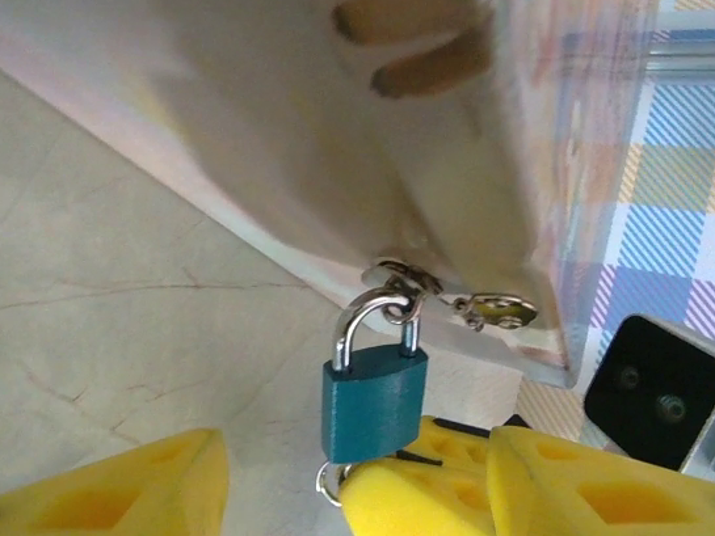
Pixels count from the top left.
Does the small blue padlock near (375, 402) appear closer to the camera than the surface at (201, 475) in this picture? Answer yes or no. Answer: No
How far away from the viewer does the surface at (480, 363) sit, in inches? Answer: 16.8 inches
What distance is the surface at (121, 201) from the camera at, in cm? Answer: 10.9 centimetres
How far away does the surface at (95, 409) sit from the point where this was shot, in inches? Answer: 4.5 inches
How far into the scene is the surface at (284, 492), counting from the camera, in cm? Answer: 19.2 centimetres
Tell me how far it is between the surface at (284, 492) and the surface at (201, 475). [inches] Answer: 4.9 inches
